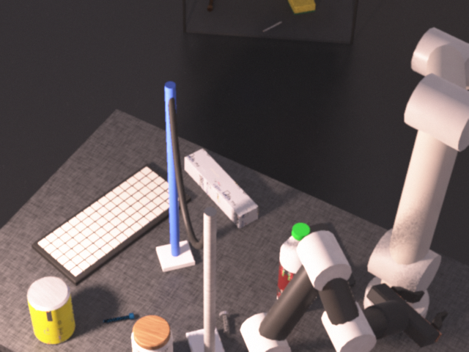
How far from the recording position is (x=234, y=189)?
2.23m

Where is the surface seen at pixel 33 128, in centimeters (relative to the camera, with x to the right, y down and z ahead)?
(-57.7, -13.6, 322.9)

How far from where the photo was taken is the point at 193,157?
228.3cm

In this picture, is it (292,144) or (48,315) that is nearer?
(48,315)

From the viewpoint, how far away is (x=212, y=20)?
11.667 feet

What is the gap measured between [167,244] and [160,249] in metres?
0.03

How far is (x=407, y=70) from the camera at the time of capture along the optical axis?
342.7 cm

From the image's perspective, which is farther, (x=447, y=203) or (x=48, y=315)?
(x=447, y=203)

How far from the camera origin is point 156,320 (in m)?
1.93

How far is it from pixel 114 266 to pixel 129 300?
8.5 cm

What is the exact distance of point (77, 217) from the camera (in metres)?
2.20

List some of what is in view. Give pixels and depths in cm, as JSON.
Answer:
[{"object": "jar", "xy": [152, 335], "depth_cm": 191.2}, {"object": "box", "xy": [221, 188], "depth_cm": 222.7}]

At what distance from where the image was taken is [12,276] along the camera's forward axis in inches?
83.35

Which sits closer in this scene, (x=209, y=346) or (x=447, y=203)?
(x=209, y=346)

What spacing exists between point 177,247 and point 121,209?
0.547ft

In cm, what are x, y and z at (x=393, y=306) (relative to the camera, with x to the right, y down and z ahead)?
(25.6, 21.0, 180.7)

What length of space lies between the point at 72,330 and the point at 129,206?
0.31 metres

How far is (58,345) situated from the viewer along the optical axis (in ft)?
6.62
